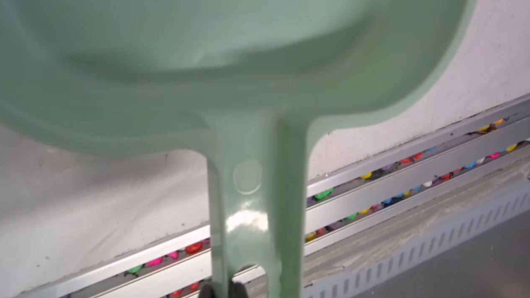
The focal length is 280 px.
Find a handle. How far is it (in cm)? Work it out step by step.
Position in the image: (258, 160)
Edges: (211, 246), (302, 248)
Size in the image = √((302 − 211)² + (248 − 246)²) = 91 px
True size ≈ 2.7 cm
Depth = focal length × true size ÷ size in the image = 280 × 2.7 ÷ 91 = 8.3 cm
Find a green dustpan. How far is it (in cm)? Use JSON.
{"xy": [224, 25], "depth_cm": 9.7}
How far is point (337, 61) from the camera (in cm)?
10.5
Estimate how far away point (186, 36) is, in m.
0.10
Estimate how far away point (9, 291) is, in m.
0.13
